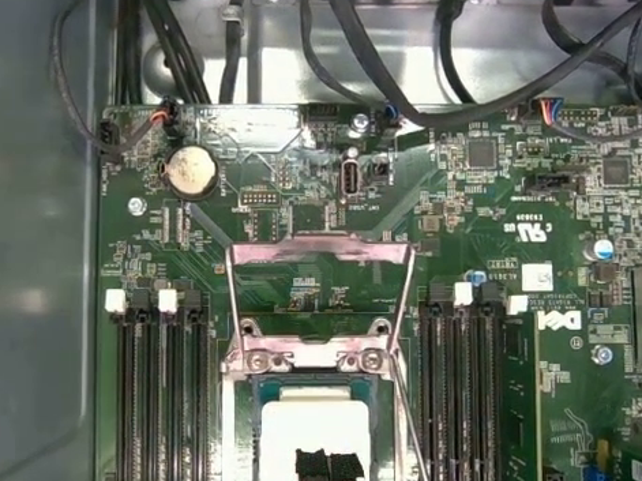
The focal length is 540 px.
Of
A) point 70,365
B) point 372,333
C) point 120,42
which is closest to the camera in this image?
point 70,365

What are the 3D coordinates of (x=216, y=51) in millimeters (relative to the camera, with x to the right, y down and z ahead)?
(-49, -88, 254)

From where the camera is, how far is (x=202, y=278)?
0.740 ft

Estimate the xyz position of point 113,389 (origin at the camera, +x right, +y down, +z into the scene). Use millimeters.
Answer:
(-86, 62, 217)

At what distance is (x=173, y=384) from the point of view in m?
0.22

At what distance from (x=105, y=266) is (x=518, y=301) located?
0.17 metres

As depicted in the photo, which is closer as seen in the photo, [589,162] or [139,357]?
[139,357]

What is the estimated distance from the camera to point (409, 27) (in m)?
0.26

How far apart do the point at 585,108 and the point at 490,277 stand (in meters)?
0.09

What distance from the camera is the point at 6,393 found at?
15.4cm

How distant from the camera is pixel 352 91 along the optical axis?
24.2 centimetres

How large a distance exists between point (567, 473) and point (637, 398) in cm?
4.3

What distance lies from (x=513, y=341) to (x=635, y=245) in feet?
0.24

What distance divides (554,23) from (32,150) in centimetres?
21.0

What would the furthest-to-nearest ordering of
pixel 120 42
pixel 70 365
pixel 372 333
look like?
pixel 120 42 → pixel 372 333 → pixel 70 365

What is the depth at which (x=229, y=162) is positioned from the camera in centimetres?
23.2

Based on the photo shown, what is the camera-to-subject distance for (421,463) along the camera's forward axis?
219 mm

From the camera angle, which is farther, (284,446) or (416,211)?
(416,211)

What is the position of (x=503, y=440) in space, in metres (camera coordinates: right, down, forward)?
(0.074, 0.082, 0.217)

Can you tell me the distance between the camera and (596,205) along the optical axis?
0.24 m

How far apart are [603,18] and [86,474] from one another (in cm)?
30.8

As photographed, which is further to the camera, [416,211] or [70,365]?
[416,211]

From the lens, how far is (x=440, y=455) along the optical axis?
0.723 ft
